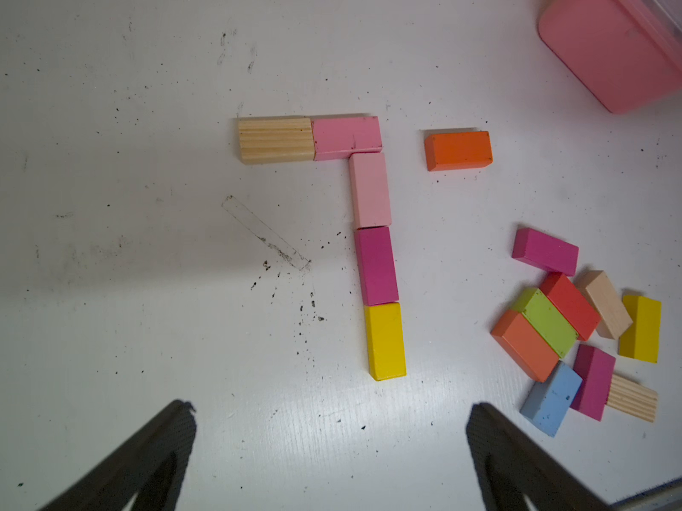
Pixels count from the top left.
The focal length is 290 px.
So how far away from us is pixel column 199, row 167 in this picture? Use a full sentence.
The estimated depth of pixel column 199, row 167 from the camera is 23.1 centimeters.

what depth is pixel column 177, row 95 at
Use a full sentence.
From the lens, pixel column 177, row 95 is about 23.1 centimeters away.

Estimate the camera's range to pixel column 198, row 227. Use a full sentence.
Pixel column 198, row 227 appears at a camera distance of 22.7 centimeters.

How far is pixel column 458, row 397 from me, looking through this camera? Use a full sentence.
The range from the camera to pixel column 458, row 397 is 26.5 centimeters.

distance camera pixel column 287, row 438
Use a full sentence.
From the lens, pixel column 287, row 438 is about 23.0 centimeters away.

Give the 3D distance separating pixel column 198, row 227 and pixel column 199, row 167. Use a full sentence.
Measured in 3D, the distance from pixel column 198, row 227 to pixel column 199, row 167 is 4.7 centimeters.

Checking: how far is pixel column 649, row 30 from my camera right now? Use a full sentence.
Relative to the camera, pixel column 649, row 30 sits at a depth of 25.4 centimeters.

